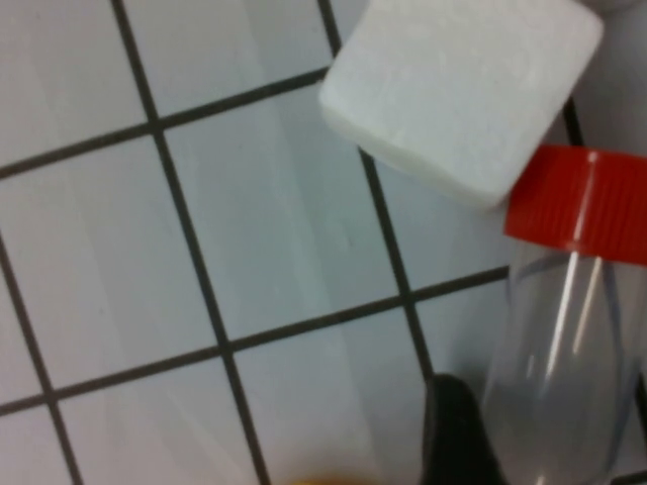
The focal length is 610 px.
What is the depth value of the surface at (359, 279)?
About 6.2 inches

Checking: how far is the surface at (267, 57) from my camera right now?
About 6.0 inches

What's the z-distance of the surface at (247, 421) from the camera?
About 6.4 inches

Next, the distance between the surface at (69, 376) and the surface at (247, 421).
About 1.9 inches

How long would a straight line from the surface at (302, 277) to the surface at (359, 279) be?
About 0.6 inches

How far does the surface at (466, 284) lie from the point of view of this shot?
About 6.2 inches

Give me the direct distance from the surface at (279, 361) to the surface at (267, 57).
About 3.1 inches

